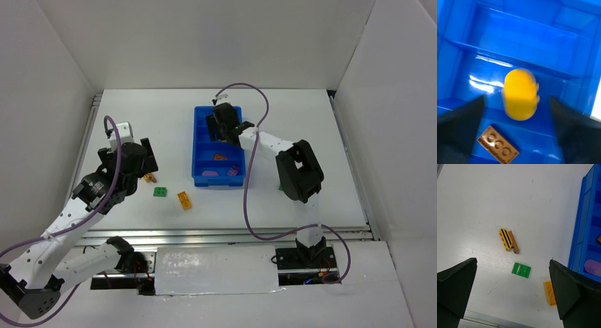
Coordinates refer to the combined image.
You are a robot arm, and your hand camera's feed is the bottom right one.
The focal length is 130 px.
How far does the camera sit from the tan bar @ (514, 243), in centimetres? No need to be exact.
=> It's 37 cm away.
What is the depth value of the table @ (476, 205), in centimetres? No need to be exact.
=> Looks like 41 cm.
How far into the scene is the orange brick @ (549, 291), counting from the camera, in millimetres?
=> I'd estimate 359 mm.
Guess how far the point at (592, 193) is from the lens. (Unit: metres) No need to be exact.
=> I'd estimate 0.35 m.
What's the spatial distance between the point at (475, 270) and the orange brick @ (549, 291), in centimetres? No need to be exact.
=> Around 27 cm.
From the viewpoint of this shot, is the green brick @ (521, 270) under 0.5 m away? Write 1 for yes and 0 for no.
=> 1
